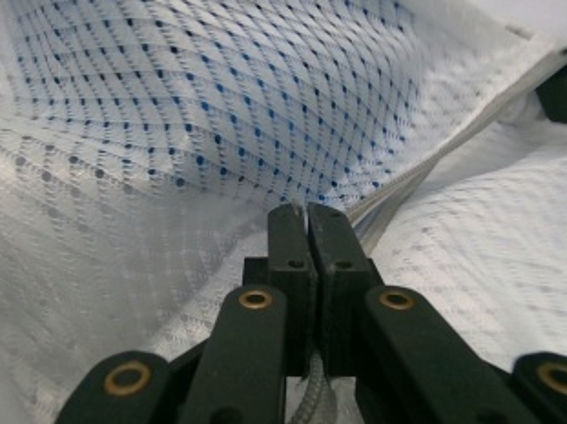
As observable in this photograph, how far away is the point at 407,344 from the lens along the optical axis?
0.061 metres

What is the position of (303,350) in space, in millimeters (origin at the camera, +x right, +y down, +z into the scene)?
(4, 29, 82)

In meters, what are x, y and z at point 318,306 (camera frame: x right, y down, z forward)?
(0.007, 0.020, 0.085)

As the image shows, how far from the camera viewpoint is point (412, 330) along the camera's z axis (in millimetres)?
65

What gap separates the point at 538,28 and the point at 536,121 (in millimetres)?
96

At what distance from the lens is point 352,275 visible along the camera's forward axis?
78 mm

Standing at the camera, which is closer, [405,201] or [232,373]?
[232,373]

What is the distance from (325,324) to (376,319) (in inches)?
0.64

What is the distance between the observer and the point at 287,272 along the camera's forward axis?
0.265ft

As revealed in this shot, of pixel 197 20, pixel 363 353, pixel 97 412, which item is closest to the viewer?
pixel 97 412

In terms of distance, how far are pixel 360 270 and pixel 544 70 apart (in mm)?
116

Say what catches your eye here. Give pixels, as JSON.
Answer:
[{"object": "mesh", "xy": [223, 106]}]

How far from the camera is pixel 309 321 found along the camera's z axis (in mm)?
83

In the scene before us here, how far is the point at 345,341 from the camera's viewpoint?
0.264 ft

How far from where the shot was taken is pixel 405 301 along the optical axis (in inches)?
2.86

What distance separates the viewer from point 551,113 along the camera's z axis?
147mm

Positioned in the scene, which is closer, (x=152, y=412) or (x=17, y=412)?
(x=152, y=412)
